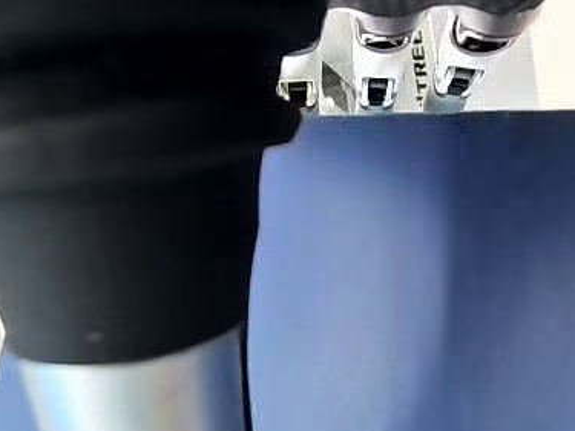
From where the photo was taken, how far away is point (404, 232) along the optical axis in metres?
0.132

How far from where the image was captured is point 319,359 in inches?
5.08

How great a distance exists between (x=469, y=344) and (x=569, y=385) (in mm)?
24

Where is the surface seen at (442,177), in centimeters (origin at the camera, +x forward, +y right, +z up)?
(13.3, 4.5, 1.1)

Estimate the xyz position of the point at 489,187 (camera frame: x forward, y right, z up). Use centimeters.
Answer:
(13.0, 5.8, 0.8)

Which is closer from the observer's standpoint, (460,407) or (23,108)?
(23,108)

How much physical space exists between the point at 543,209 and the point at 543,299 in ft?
0.090

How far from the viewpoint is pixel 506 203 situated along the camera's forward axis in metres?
0.128

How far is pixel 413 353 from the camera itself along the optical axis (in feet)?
0.388

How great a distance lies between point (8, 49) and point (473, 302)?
0.111 meters

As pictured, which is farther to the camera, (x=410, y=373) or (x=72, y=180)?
(x=410, y=373)

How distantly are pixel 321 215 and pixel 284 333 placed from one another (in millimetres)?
37

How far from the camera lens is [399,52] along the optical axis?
0.152 meters

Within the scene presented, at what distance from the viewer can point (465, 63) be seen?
0.138 metres

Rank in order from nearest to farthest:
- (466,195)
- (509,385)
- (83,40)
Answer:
1. (83,40)
2. (509,385)
3. (466,195)

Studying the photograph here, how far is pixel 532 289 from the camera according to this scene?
11.4 centimetres

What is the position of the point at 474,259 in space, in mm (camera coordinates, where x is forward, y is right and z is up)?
(123, 51, -12)

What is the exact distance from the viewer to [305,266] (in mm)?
138

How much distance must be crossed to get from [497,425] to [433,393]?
0.016 meters

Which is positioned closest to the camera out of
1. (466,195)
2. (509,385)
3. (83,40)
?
(83,40)

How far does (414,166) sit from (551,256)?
0.044 meters

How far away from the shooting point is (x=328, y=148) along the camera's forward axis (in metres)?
0.142

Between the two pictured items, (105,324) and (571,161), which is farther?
(571,161)
